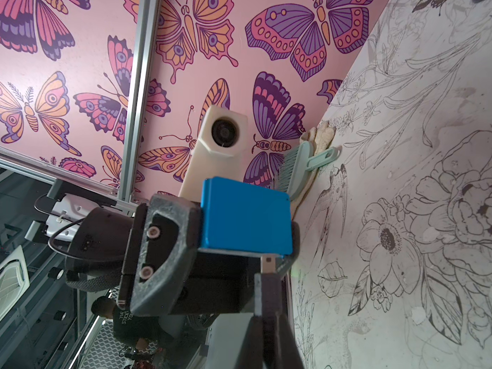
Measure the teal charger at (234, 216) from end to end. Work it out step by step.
Actual size ≈ 4.0 cm
Opposite edges: (202, 214), (291, 220)
Size in pixels = √((291 − 202)² + (220 − 214)²) = 89 px
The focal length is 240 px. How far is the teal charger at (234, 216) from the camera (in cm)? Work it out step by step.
Distance = focal length × actual size ÷ size in pixels = 240 × 4.0 ÷ 89 = 10.8 cm
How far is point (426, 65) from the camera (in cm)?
25.4
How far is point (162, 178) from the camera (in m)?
0.696
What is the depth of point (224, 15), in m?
0.472
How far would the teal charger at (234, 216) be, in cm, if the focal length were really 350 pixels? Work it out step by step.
Distance = focal length × actual size ÷ size in pixels = 350 × 4.0 ÷ 89 = 15.7 cm
